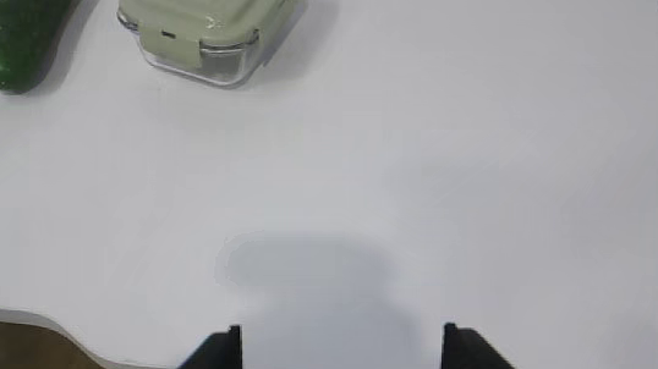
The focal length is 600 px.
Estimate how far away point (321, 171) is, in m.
0.41
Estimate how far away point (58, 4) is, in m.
0.47
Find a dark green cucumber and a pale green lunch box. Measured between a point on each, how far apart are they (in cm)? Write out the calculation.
Dark green cucumber: at (17, 31), depth ≈ 42.2 cm
Pale green lunch box: at (208, 27), depth ≈ 40.6 cm
Gap in the image plane ≈ 13.6 cm
Depth gap = 42.2 − 40.6 = 1.6 cm
Total distance = √(gap in the image plane² + depth gap²) = √(13.6² + 1.6²) = 13.7 cm
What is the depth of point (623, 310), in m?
0.37
